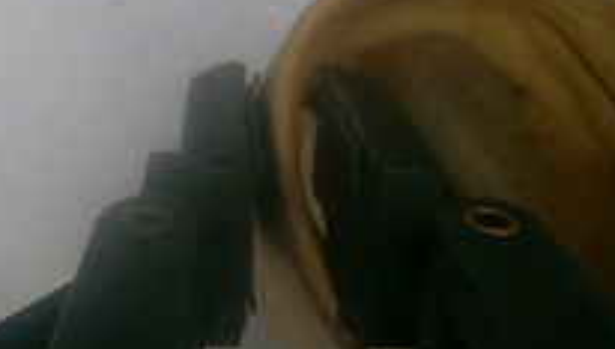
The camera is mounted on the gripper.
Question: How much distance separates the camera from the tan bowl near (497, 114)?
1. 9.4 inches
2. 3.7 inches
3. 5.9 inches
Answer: 3

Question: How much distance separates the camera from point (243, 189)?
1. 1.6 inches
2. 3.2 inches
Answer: 2

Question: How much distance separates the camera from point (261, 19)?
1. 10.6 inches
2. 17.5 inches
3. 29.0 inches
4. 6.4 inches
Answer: 4

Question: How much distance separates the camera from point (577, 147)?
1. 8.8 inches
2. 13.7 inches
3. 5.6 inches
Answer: 3

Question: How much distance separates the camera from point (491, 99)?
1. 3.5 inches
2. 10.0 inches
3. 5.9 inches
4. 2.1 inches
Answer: 3

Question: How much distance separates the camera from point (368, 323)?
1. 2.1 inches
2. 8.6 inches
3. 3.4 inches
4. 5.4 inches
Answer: 3

